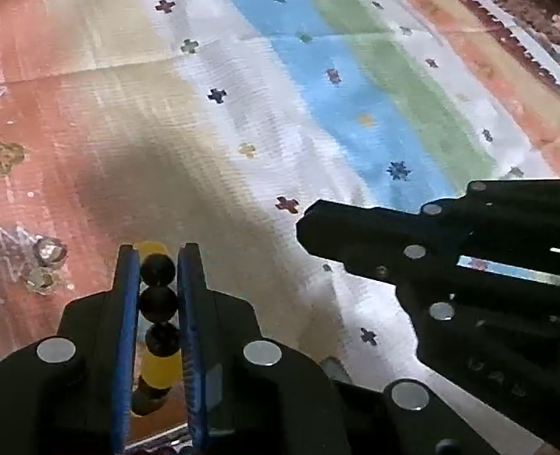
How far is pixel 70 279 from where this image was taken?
0.878 feet

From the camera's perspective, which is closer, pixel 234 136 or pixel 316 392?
pixel 316 392

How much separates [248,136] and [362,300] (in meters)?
0.160

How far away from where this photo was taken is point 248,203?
35.0 cm

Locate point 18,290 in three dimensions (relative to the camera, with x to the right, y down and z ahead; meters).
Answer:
(-0.149, 0.042, 0.248)

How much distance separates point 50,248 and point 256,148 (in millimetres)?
183

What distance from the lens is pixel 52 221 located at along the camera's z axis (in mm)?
279

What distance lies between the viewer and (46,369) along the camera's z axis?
71 millimetres

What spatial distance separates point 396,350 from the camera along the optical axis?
326 mm

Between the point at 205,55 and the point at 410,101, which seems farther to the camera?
the point at 410,101

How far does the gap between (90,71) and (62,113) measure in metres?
0.054

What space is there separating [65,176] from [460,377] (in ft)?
0.895

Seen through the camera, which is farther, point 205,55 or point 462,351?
point 205,55

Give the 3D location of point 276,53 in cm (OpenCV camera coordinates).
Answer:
(0.0, -16.6, 44.3)

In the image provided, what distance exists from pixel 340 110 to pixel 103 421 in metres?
0.412

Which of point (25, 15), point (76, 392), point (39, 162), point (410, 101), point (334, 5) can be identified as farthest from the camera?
point (334, 5)

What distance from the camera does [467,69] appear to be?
61.8 cm

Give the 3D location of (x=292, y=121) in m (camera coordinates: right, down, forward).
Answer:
(0.012, -0.090, 0.406)

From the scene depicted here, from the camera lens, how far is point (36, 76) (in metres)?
0.325

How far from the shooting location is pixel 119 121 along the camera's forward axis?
1.110 feet

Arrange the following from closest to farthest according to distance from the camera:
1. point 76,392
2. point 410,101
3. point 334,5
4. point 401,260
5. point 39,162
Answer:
1. point 76,392
2. point 401,260
3. point 39,162
4. point 410,101
5. point 334,5

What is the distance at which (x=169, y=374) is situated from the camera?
0.395ft
